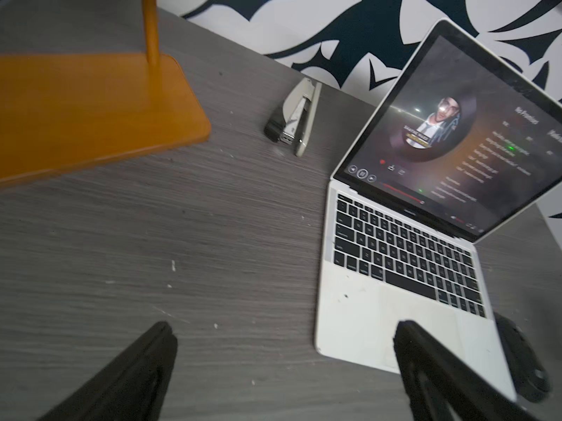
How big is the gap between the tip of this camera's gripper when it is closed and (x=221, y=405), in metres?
0.155

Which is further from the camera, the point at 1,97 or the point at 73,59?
the point at 73,59

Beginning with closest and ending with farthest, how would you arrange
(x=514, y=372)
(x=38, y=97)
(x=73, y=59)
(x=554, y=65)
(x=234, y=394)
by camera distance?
(x=234, y=394) < (x=38, y=97) < (x=73, y=59) < (x=514, y=372) < (x=554, y=65)

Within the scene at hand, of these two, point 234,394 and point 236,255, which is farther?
point 236,255

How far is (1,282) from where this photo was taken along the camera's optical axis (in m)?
0.177

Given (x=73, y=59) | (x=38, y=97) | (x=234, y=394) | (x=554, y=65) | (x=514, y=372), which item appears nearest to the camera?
(x=234, y=394)

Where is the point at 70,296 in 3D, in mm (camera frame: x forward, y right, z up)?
(189, -167, -63)

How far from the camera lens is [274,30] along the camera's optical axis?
0.401 m

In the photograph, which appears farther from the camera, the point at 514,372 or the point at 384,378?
the point at 514,372

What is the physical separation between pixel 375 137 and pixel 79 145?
32.7 cm

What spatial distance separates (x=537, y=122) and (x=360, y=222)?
0.786 feet

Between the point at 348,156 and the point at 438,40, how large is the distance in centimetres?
14.3

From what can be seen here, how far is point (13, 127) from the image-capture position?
0.687ft

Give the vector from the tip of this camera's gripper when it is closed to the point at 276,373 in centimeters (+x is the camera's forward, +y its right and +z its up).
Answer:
(12.9, -0.4, -9.6)

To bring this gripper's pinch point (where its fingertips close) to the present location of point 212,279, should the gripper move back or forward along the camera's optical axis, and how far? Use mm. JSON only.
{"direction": "forward", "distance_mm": 139}

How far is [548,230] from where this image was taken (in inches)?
23.73

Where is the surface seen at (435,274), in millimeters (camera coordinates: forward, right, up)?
(360, 233, -90)

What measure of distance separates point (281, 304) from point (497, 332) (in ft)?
1.183

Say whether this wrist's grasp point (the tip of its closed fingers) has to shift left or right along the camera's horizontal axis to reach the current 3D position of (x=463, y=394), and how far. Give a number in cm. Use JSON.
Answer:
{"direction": "right", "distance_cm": 4.7}

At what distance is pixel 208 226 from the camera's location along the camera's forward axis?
0.256 m

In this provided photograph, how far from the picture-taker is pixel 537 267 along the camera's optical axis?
503mm

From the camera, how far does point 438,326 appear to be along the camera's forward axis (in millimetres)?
322

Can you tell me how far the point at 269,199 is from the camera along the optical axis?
299 mm

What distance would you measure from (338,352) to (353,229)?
14.4 centimetres

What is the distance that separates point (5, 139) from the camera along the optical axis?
20.3 centimetres

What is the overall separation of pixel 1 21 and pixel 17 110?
13.2 cm

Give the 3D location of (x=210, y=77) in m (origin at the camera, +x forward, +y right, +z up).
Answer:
(0.345, -0.104, 0.187)
